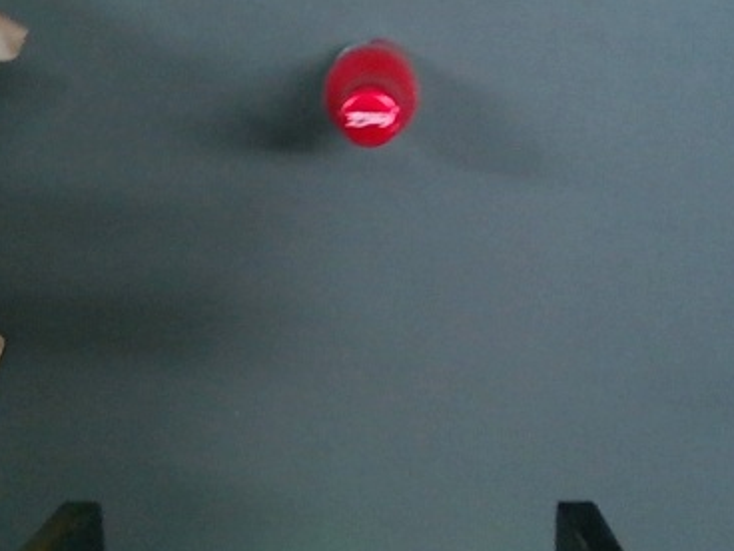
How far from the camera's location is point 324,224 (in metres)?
0.569

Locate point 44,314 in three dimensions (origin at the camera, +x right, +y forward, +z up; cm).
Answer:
(-24.9, 59.4, -3.0)

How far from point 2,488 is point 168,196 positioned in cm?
30.0

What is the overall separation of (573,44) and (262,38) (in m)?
0.214

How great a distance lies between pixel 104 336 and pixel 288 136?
0.216 meters

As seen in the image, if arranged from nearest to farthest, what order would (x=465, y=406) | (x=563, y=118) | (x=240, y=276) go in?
(x=563, y=118) < (x=240, y=276) < (x=465, y=406)

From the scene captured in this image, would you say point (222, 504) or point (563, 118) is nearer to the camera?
point (563, 118)

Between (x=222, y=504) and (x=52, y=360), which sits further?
(x=222, y=504)

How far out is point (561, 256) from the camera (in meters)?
0.579

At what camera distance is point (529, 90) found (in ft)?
1.754

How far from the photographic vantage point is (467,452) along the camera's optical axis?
0.640 meters

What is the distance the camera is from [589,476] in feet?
2.133

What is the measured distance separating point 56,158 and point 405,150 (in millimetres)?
251

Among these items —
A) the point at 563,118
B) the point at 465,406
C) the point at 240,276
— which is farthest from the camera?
the point at 465,406

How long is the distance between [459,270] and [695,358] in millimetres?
205

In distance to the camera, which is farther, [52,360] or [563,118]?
[52,360]

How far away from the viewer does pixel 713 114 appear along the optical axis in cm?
54.1

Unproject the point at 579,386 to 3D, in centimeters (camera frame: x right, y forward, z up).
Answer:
(17.0, 61.9, -8.9)

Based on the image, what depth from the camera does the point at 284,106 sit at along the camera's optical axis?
538mm

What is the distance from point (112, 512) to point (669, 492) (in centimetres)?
47.4

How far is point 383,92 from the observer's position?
35.8cm

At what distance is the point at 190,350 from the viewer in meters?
0.605

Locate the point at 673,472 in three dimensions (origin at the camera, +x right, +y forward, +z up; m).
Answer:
(0.258, 0.649, -0.166)
